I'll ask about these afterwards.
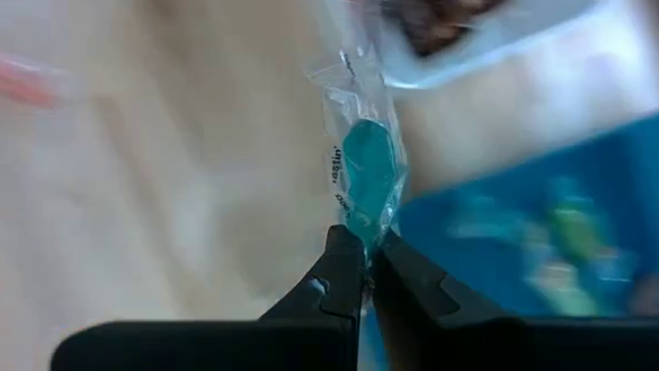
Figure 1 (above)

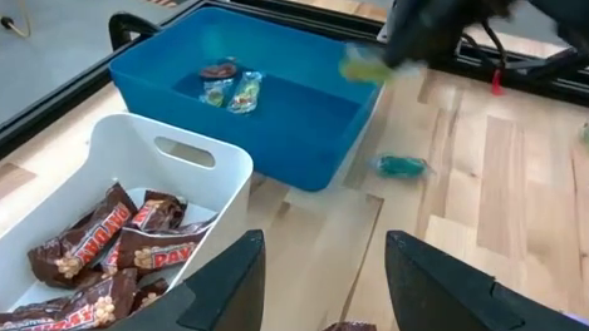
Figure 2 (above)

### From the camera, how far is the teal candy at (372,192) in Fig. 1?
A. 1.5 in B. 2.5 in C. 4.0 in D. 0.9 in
C. 4.0 in

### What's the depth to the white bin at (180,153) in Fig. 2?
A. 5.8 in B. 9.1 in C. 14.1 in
C. 14.1 in

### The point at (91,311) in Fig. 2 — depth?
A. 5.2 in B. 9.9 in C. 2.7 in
B. 9.9 in

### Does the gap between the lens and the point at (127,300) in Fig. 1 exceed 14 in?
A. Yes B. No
B. No

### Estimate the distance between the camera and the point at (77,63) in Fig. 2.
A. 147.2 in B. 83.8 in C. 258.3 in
B. 83.8 in

